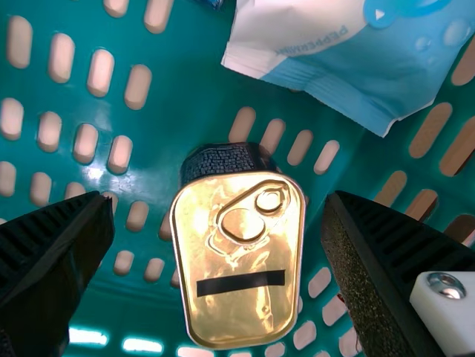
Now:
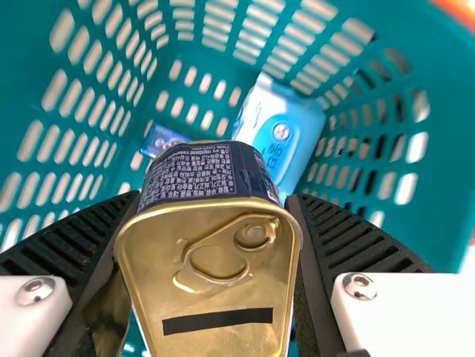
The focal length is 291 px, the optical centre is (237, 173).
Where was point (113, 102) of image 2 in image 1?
out of view
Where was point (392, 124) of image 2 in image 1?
out of view
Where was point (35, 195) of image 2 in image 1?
out of view
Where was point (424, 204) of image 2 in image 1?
out of view
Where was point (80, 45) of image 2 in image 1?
out of view
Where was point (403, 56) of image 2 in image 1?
out of view
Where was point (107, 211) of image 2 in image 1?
on the gripper
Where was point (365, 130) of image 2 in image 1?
out of view
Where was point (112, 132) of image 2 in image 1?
out of view
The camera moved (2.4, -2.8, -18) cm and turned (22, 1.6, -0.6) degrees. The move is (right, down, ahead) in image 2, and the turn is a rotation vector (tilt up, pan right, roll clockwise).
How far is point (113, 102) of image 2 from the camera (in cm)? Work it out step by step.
Match in image 1: out of view, so can't triangulate
Depth by eye ≈ 24.6 cm
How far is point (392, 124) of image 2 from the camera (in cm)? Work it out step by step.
Match in image 1: out of view, so can't triangulate
Depth by eye ≈ 22.2 cm
